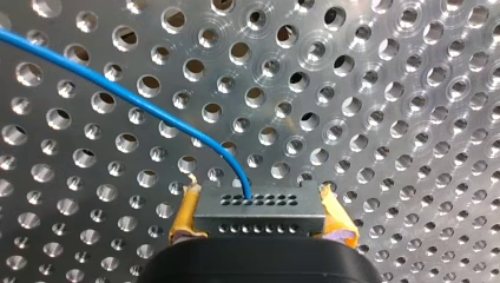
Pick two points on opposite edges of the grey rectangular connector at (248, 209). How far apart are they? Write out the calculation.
True span ~ 4.0 cm
Endpoints: (196, 210), (322, 208)
Span in the image = sqrt((322 - 196)**2 + (210 - 208)**2) = 126 px
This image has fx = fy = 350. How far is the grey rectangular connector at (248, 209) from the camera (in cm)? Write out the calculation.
Distance = focal length * true span / span in the image = 350 * 4.0 / 126 = 11.1 cm
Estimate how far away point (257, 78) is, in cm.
15.1
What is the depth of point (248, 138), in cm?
16.4
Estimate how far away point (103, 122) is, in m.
0.15
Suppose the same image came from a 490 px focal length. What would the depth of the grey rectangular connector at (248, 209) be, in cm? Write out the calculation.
Distance = focal length * true span / span in the image = 490 * 4.0 / 126 = 15.6 cm
